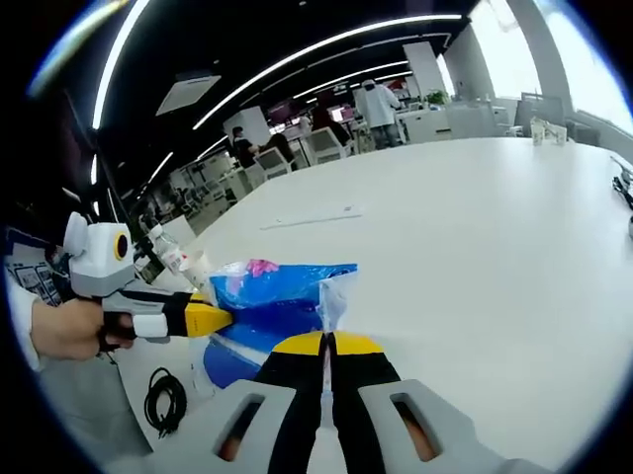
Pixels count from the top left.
Is the spot at (248, 161) in excess of 5900 mm from the lens? True or false?
False
Is the spot at (455, 360) in excess of 280 mm from the lens? True or false?
False
Is the spot at (401, 283) in excess of 100 mm from the lens? True or false?
True
Is the spot at (351, 99) in excess of 6000 mm from the lens? True or false?
False
Is the spot at (259, 208) in excess of 2000 mm from the lens? True or false?
False
